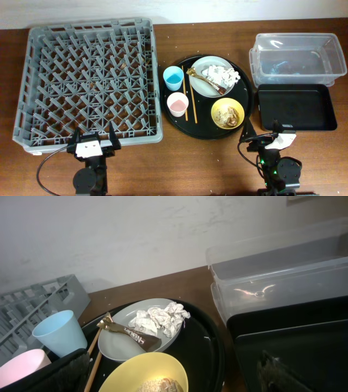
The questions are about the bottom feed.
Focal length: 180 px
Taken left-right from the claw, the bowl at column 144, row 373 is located 4.4 centimeters to the left.
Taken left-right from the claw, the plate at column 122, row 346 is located 10.4 centimeters to the left.
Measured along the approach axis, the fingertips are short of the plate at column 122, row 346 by 21.1 centimeters.
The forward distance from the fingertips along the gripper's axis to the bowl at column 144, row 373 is 12.3 centimeters.
